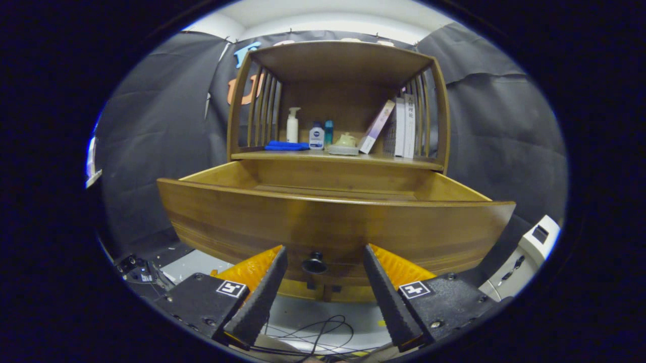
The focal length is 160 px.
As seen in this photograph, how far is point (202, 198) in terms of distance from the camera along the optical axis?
0.15 meters

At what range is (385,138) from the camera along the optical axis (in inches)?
24.48

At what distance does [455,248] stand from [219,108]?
1.43 meters

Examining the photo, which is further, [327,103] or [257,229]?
[327,103]

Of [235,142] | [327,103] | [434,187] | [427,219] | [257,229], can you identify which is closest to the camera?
[427,219]

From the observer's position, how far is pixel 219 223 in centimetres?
15.9

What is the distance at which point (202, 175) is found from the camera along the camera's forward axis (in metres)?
0.24

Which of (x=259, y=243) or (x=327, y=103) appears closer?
(x=259, y=243)

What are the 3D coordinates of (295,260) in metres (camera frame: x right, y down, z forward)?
(-0.035, 0.099, 0.160)

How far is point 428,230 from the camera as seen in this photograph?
13.5 cm

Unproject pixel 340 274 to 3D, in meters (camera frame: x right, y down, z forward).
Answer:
(0.015, 0.121, 0.161)

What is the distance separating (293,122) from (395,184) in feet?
1.51

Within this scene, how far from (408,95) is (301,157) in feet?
1.51

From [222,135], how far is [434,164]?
4.245 ft

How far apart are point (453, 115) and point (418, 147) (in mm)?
631

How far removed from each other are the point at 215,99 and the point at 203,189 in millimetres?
1256

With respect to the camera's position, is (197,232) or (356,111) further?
(356,111)

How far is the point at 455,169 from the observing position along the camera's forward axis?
0.73m

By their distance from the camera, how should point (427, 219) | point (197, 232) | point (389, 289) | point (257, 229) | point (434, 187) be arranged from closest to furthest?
point (389, 289), point (427, 219), point (257, 229), point (197, 232), point (434, 187)

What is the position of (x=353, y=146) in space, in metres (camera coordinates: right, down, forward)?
(0.064, -0.106, 0.391)

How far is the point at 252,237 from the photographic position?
0.517ft

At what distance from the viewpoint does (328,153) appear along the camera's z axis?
0.43m

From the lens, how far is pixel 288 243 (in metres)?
0.15
